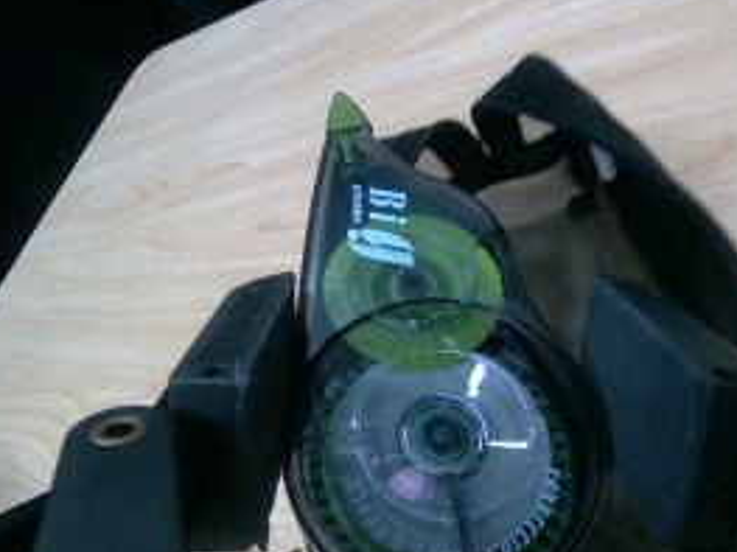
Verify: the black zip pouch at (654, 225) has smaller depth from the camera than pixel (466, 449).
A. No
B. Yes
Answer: A.
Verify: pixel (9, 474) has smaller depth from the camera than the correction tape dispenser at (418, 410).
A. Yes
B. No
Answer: B.
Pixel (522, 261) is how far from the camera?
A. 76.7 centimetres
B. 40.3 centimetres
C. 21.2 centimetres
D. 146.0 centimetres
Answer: C.
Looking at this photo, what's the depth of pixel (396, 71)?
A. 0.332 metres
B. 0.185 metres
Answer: A.
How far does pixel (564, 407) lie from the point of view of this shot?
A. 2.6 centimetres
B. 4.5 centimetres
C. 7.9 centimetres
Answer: C.
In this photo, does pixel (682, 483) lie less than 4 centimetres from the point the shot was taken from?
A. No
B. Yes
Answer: A.
